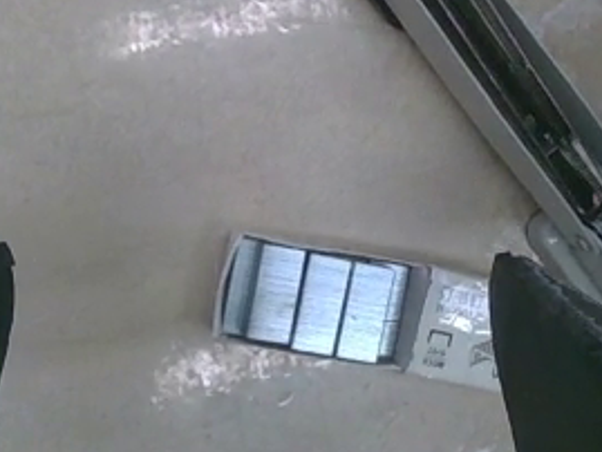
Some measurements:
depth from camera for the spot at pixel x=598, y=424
10.1cm

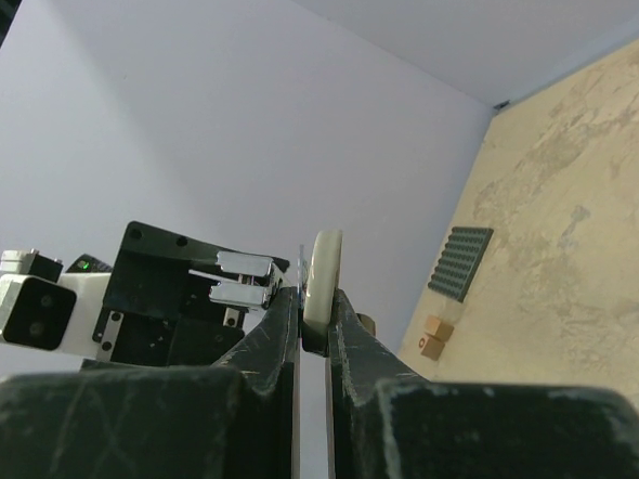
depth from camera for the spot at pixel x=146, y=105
80.8cm

